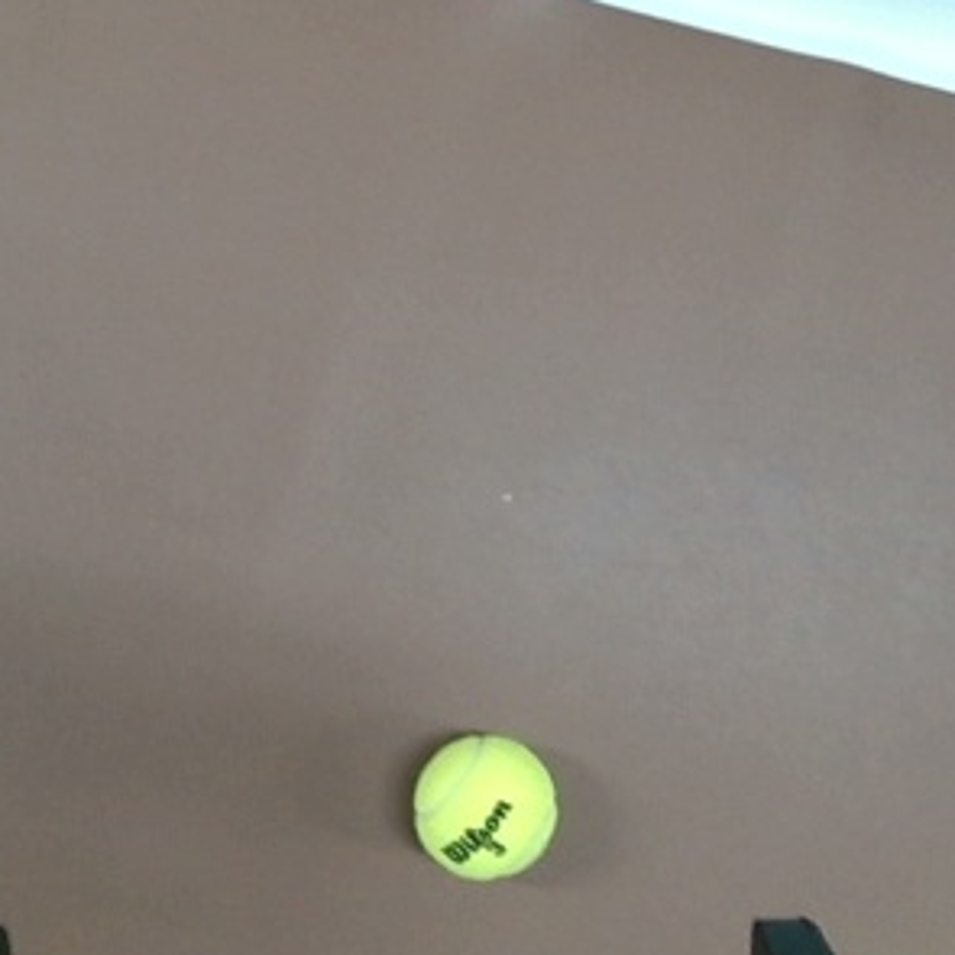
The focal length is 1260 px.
Would you mind estimating how wide the yellow-green tennis ball located at <483, 791> is? Reply in plain English.
The physical width of the yellow-green tennis ball located at <483, 791> comes out to 6.7 cm.
